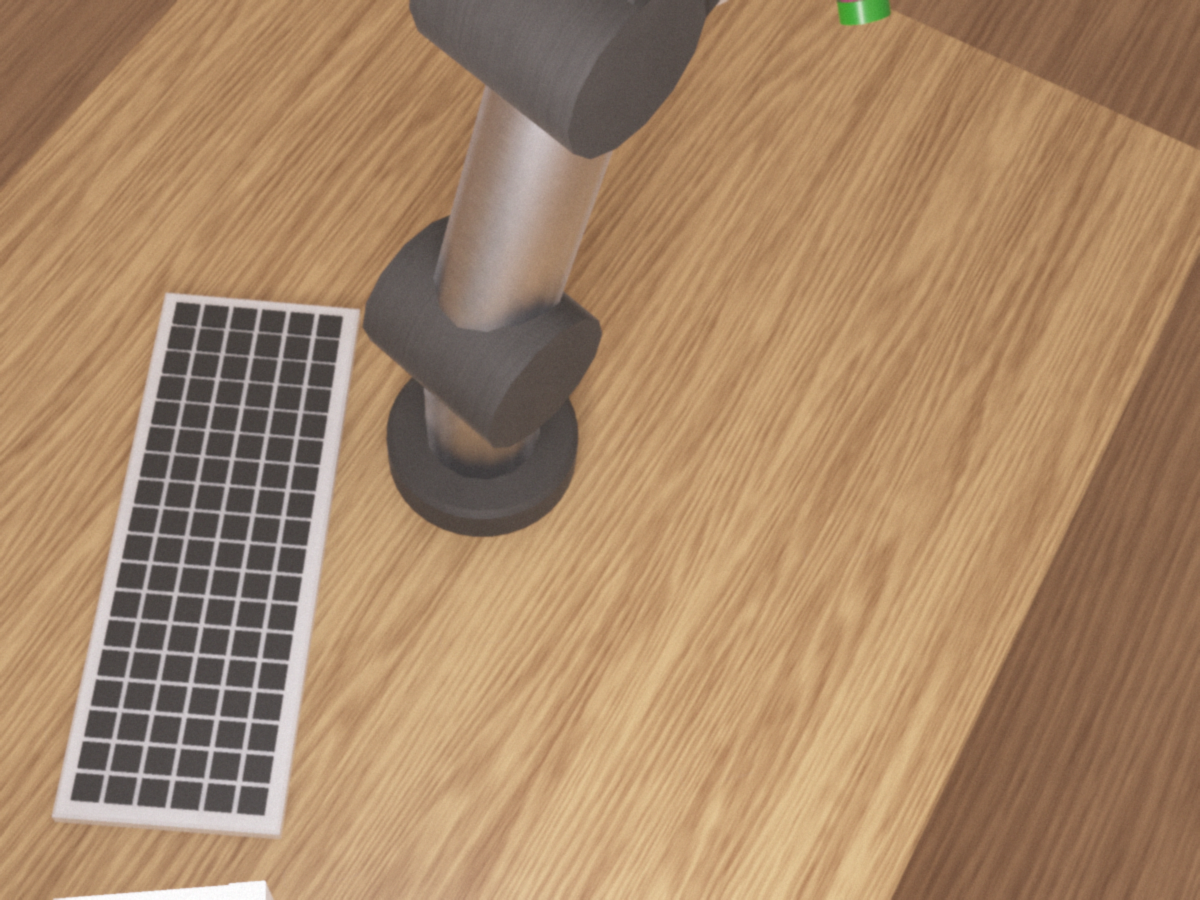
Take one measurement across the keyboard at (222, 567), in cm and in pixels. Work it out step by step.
Real size ≈ 13.0 cm
Edge pixels: (110, 550), (319, 582)
Size in pixels = √((319 - 110)² + (582 - 550)²) = 211 px
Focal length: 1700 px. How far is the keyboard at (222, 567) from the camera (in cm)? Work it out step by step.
Distance = focal length × real size / size in pixels = 1700 × 13.0 / 211 = 104.7 cm
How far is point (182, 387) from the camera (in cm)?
109.9
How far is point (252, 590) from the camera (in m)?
1.04
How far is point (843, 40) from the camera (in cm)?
129.4
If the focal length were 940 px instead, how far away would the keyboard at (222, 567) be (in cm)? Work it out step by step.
Distance = focal length × real size / size in pixels = 940 × 13.0 / 211 = 57.9 cm
